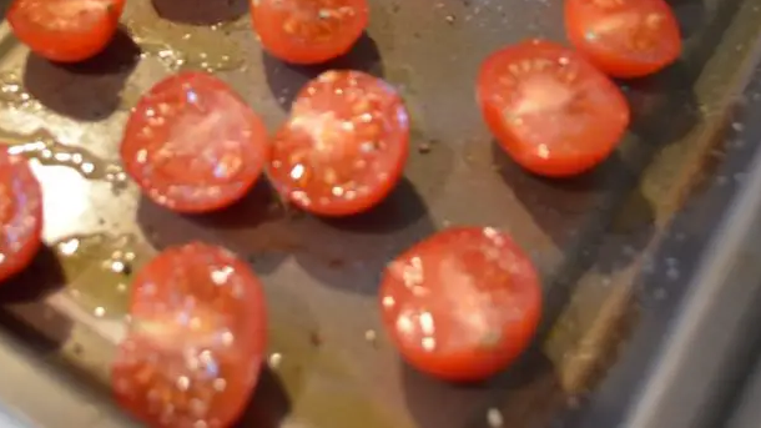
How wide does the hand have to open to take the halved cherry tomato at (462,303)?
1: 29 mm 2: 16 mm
1
